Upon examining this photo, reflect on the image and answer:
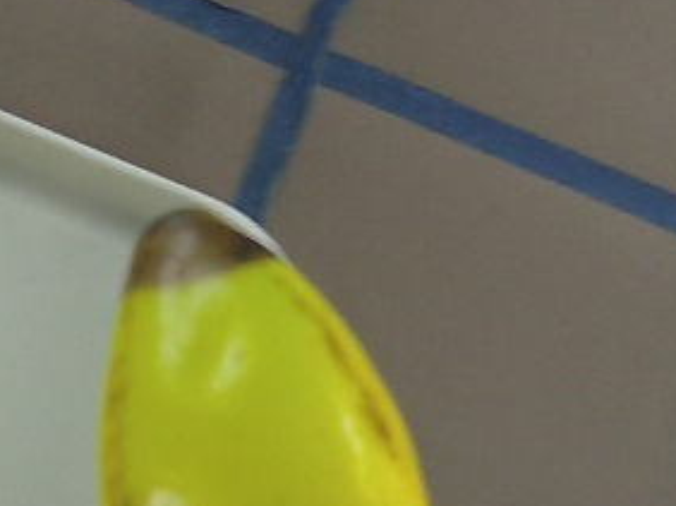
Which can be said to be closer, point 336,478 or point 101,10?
point 336,478

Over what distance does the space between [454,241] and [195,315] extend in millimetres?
131

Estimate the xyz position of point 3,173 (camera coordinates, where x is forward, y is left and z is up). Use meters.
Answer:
(0.256, 0.078, 0.019)

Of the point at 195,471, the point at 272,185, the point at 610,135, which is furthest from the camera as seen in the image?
the point at 610,135

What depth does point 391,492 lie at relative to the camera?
0.504 ft

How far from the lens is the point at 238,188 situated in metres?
0.270

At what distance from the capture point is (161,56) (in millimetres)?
275

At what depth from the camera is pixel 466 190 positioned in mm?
282

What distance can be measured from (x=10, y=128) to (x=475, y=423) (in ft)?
0.423

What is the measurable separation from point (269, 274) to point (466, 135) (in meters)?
0.130

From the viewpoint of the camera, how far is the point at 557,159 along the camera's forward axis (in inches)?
11.36

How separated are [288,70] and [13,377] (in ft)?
0.332

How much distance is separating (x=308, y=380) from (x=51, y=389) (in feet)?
0.371

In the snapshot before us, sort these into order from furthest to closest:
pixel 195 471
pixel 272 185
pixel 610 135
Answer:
pixel 610 135
pixel 272 185
pixel 195 471

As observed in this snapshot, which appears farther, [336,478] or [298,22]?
[298,22]

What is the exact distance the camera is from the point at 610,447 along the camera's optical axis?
27.2cm

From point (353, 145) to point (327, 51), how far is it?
2.5cm

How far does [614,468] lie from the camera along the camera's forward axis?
0.890 feet

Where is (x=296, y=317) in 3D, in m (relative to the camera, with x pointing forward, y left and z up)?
(0.161, 0.006, -0.009)

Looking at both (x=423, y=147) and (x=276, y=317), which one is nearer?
(x=276, y=317)

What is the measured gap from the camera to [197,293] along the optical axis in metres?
0.160

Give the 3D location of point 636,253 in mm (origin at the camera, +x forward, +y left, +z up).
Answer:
(286, -74, 0)

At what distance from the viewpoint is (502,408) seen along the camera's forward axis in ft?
0.883
